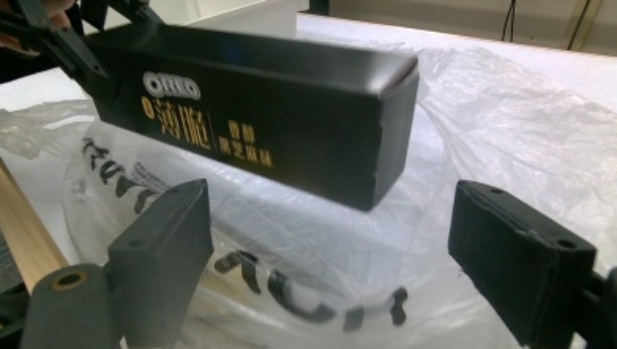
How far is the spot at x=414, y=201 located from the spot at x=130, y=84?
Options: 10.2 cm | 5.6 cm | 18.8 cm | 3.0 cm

18.8 cm

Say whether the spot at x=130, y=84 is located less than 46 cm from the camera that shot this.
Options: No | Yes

Yes

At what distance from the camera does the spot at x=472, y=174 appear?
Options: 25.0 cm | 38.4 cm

25.0 cm

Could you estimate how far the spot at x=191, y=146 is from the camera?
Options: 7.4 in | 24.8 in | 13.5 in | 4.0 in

7.4 in

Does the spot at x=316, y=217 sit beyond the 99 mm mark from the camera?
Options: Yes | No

Yes

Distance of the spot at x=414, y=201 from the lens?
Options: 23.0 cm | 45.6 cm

23.0 cm

